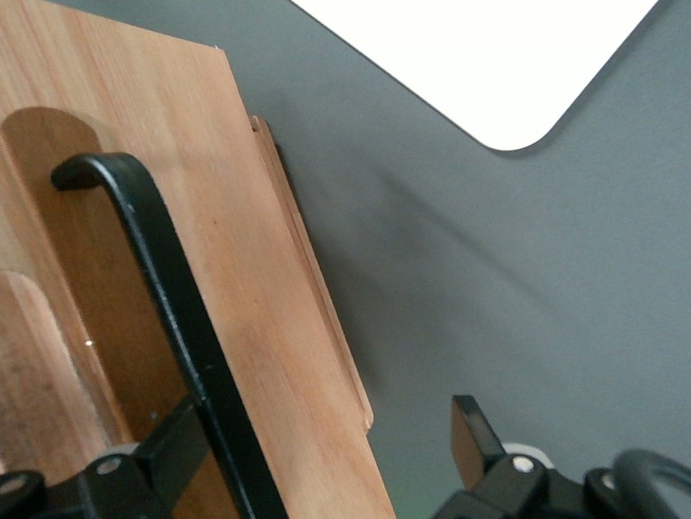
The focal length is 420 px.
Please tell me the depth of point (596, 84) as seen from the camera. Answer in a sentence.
I'd estimate 282 millimetres.
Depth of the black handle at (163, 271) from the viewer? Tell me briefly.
About 123 millimetres from the camera.
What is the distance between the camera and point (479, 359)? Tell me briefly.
Close to 375 millimetres.
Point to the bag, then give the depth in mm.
This photo doesn't show any bag.
